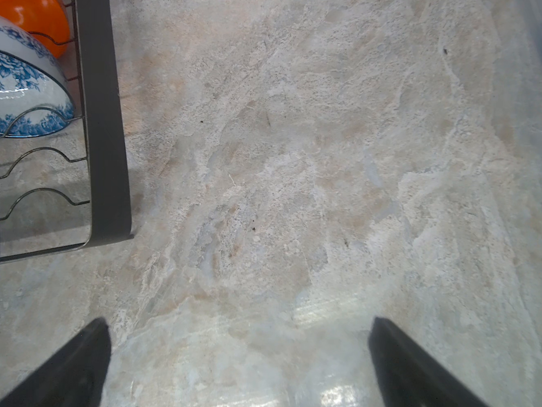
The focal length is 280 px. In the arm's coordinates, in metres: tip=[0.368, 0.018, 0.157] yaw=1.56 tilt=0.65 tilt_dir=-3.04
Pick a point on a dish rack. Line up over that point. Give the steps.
Dish rack: pixel (99, 141)
Going straight down, the gripper lands at: (261, 272)
Gap right in the image ≈ -0.122 m
Gap up in the image ≈ 0.096 m
Image right, in the arm's axes = (cos(yaw), sin(yaw)) = (cos(1.56), sin(1.56)) = (0.011, 1.000)
Image up, in the arm's axes = (-sin(yaw), cos(yaw)) = (-1.000, 0.011)
Move = gap right · image right + gap up · image up = -0.122 · (0.011, 1.000) + 0.096 · (-1.000, 0.011) = (-0.097, -0.121) m
New position = tip + move = (0.368, 0.018) + (-0.097, -0.121) = (0.271, -0.103) m
Length of the move = √((-0.097)² + (-0.121)²) = 0.155 m
Lined up before moving (within 0.02 m)? 0.155 ≥ 0.02, so no
